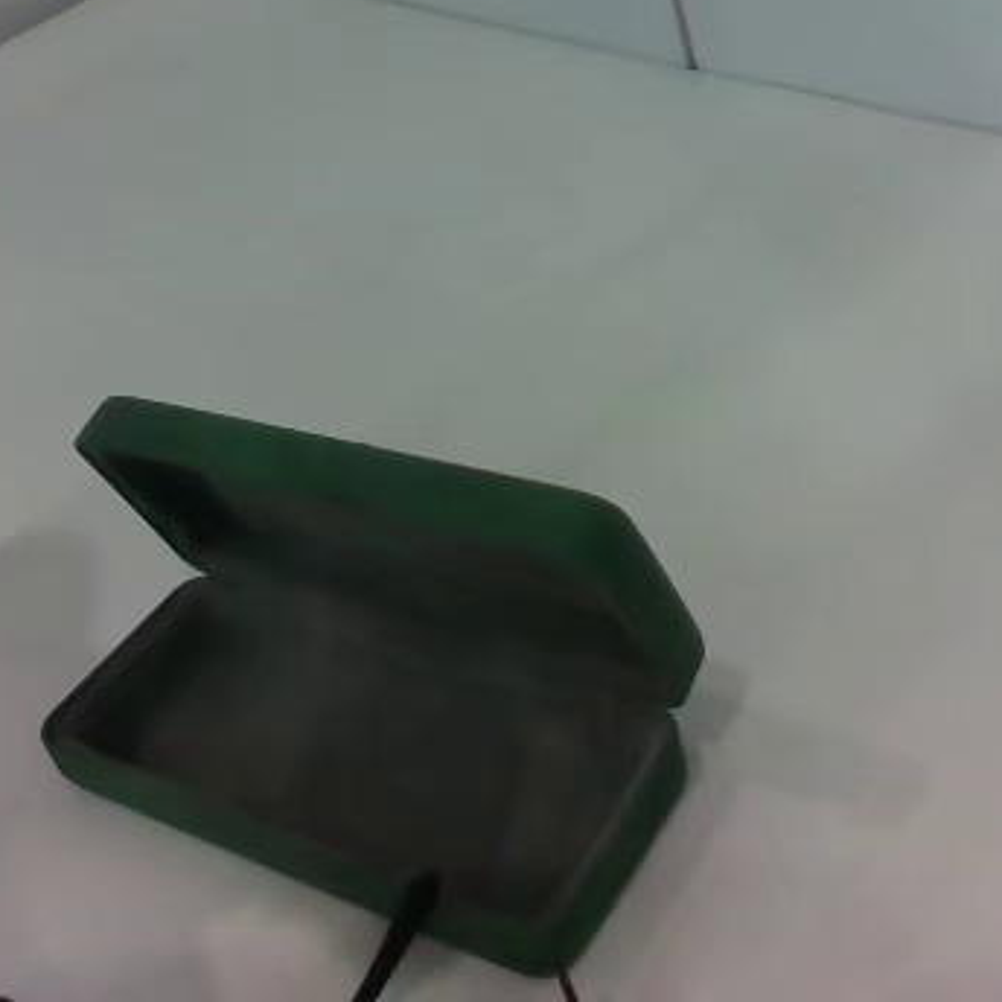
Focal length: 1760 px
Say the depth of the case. about 0.447 meters
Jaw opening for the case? about 0.101 meters
